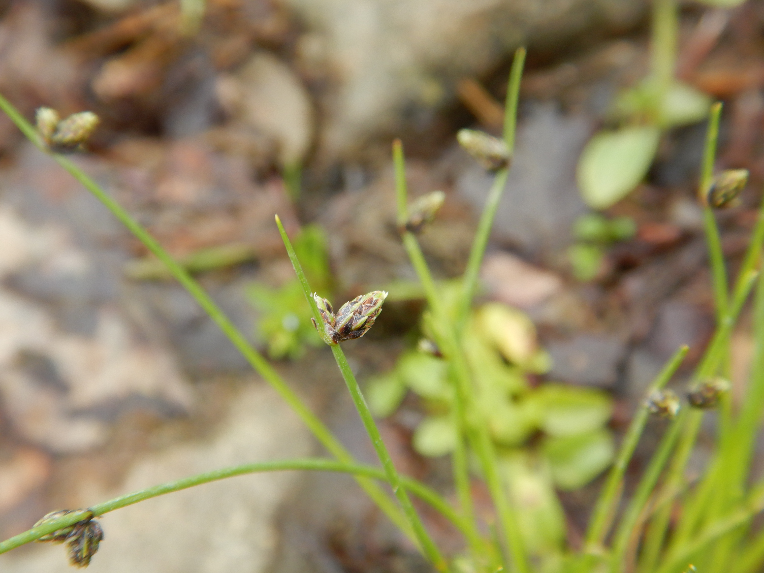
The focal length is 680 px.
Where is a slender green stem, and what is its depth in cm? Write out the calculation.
Position in the image: (441, 316)
Edges: (393, 142), (478, 552)
Size in the image = sqrt((478 - 393)**2 + (552 - 142)**2) = 419 px
Physical size ~ 3.2 cm
Depth = focal length * physical size / size in the image = 680 * 3.2 / 419 = 5.2 cm
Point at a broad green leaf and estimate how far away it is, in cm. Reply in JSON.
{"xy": [534, 501], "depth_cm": 6.4}
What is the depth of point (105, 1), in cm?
8.4
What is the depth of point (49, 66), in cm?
8.4
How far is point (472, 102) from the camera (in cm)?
8.5
